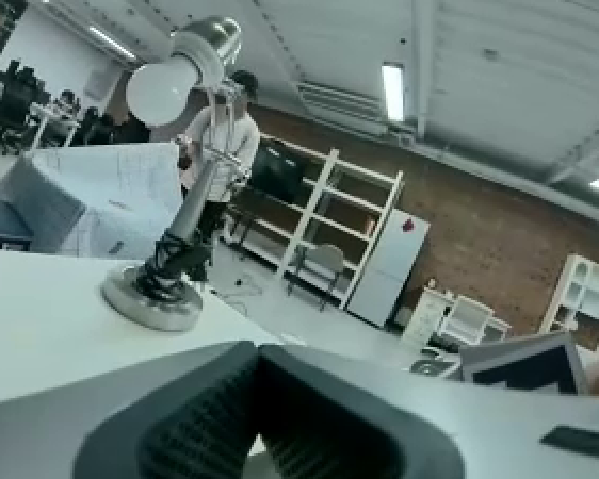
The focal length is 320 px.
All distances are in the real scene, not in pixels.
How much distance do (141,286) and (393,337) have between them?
13.520ft

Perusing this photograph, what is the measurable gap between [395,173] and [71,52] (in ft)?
16.63

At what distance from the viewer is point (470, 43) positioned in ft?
7.63

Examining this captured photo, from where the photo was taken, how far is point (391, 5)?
2.26m

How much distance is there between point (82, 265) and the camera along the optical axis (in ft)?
1.43

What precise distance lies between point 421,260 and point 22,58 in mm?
6380

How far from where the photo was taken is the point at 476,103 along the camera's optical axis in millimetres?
3235

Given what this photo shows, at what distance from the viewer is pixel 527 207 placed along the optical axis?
403.0 centimetres

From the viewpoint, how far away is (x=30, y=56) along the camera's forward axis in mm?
3148

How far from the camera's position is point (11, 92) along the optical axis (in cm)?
291.9

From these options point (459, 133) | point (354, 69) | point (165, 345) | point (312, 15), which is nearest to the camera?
point (165, 345)

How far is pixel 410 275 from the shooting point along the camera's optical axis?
4369mm

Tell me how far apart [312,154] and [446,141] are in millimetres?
1970

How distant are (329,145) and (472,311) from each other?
294.0 cm

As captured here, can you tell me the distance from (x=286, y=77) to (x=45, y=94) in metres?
3.50

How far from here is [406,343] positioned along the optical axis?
13.238 ft

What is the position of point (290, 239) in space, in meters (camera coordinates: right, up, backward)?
(-0.115, -0.003, -4.471)

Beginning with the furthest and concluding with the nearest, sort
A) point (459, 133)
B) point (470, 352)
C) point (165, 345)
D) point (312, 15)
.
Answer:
point (459, 133), point (312, 15), point (165, 345), point (470, 352)

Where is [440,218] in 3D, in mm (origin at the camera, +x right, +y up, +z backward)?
(1926, 250, -4312)

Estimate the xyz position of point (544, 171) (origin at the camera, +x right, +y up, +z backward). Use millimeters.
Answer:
(3395, 796, -3903)

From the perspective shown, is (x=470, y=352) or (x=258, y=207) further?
(x=258, y=207)

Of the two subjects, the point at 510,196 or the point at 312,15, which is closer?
the point at 312,15

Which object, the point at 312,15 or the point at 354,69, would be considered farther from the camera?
the point at 354,69
